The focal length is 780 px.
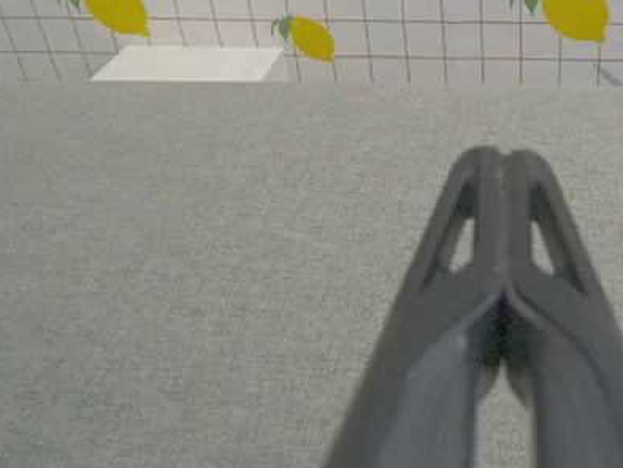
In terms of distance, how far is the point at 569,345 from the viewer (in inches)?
2.96

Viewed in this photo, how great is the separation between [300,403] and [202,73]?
763 millimetres

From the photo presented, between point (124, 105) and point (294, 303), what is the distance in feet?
0.726

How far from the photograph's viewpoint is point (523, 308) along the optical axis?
8.0cm

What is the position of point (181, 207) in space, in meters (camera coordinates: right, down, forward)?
(-0.057, -0.013, 0.377)

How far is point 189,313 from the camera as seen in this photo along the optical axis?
32.0 cm

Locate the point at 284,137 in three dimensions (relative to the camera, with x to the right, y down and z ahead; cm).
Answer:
(-1.3, -5.0, 42.0)

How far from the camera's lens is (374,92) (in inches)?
17.83

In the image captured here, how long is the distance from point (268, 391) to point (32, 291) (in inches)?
4.64

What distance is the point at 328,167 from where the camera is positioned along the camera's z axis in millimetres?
387

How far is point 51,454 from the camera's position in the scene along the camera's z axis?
0.283m

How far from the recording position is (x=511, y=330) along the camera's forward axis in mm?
82

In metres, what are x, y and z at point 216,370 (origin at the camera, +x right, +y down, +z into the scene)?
(-0.031, 0.046, 0.296)

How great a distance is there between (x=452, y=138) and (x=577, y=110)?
74 mm

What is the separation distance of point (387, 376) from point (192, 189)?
0.320 meters

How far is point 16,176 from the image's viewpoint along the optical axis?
0.422 meters

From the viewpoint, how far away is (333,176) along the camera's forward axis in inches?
14.93
